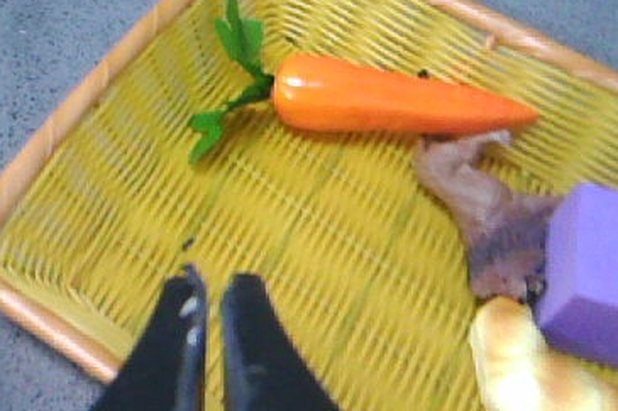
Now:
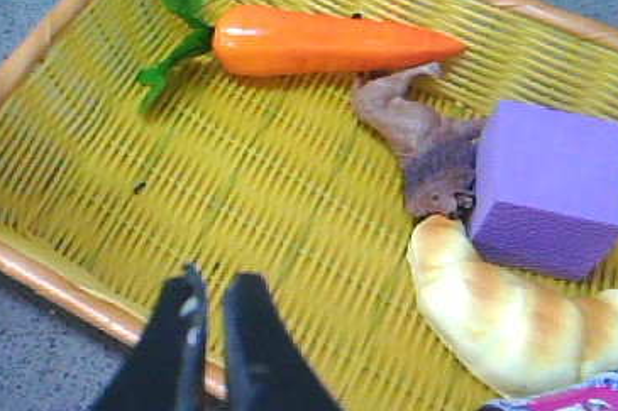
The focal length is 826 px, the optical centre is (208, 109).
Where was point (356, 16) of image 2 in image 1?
[423, 73]
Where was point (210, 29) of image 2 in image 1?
[270, 78]
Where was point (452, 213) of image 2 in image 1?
[522, 298]
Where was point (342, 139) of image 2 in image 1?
[402, 203]
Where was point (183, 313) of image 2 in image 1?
on the gripper
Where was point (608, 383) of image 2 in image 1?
out of view
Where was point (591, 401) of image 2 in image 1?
out of view
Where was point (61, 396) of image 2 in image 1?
out of view
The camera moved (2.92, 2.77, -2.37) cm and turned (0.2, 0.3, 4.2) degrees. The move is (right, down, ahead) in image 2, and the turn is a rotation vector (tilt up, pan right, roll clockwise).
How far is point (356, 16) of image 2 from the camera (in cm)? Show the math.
Same point in image 1: (423, 73)
Lens distortion: small
Without the rotation = (423, 73) rotated by (-0.2, -0.3, -4.2) degrees = (415, 60)
Shift in x = 415 - 356 = 59 px
Pixels from centre = 415 - 208 = 207 px
Depth = (focal length · move right - pixels from centre · move ahead) / shift = (826 · 2.92 - 207 · (-2.37)) / 59 = (2411.92 - (-490.59)) / 59 = 2902.51 / 59 = 49.2 cm
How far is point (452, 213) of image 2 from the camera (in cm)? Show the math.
Same point in image 1: (522, 298)
Lens distortion: small
Without the rotation = (522, 298) rotated by (-0.2, -0.3, -4.2) degrees = (530, 277)
Shift in x = 530 - 452 = 78 px
Pixels from centre = 530 - 208 = 322 px
Depth = (focal length · move right - pixels from centre · move ahead) / shift = (826 · 2.92 - 322 · (-2.37)) / 78 = (2411.92 - (-763.14)) / 78 = 3175.06 / 78 = 40.7 cm
